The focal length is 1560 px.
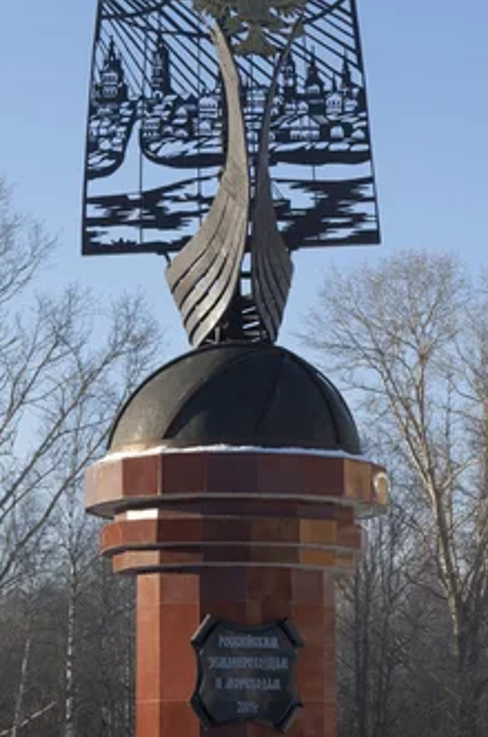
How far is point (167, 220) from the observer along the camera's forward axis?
1842cm

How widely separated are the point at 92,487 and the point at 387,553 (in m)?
28.1

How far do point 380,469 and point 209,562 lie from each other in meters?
1.68

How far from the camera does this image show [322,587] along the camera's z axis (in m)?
11.5

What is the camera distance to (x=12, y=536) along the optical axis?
1152 inches

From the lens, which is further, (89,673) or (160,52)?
(89,673)

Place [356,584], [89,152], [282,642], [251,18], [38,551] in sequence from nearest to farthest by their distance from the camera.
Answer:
[282,642] → [251,18] → [89,152] → [38,551] → [356,584]

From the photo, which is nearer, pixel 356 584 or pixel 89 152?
pixel 89 152

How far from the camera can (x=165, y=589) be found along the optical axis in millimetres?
11256

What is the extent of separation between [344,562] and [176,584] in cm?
146

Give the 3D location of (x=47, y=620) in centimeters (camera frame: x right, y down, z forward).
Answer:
(-524, 672, 4158)

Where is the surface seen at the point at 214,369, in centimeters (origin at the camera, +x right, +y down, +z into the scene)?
(-22, 1, 1174)

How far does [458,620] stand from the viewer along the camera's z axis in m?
30.9

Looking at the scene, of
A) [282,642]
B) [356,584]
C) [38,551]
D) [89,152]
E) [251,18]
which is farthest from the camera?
[356,584]

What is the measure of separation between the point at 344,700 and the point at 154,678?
27.5 metres

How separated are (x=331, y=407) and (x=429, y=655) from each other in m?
25.7

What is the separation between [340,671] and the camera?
3850cm

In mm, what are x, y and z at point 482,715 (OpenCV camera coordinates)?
(4926, 7169, 32179)

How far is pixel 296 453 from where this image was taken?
37.2 feet

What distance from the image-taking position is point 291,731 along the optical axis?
11.1 meters

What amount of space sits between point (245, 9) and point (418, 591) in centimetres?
2978

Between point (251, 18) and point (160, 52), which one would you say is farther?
point (160, 52)

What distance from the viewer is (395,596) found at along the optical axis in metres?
37.0
